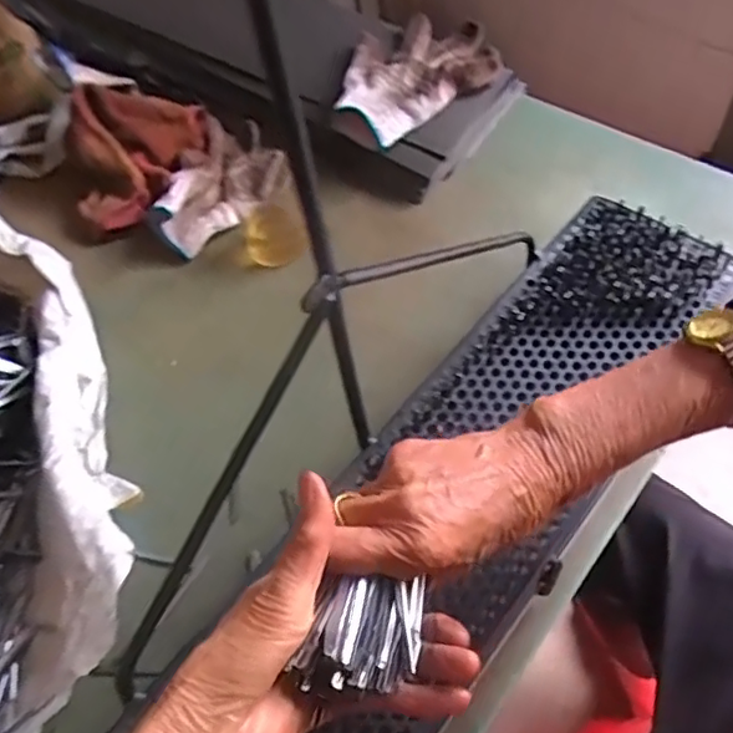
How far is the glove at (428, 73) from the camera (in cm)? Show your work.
Edge pixels: (335, 112), (477, 23)
Physical size ≈ 17.7 cm
Size in the image = sqrt((477 - 335)^2 + (112 - 23)^2) = 168 px
Focal length ≈ 700 px
Distance from the camera = focal length * physical size / size in the image = 700 * 17.7 / 168 = 73.8 cm
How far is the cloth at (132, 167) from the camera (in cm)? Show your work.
Edge pixels: (99, 84), (99, 238)
Physical size ≈ 15.7 cm
Size in the image = 238 - 84 = 154 px
Distance from the camera = focal length * physical size / size in the image = 700 * 15.7 / 154 = 71.4 cm
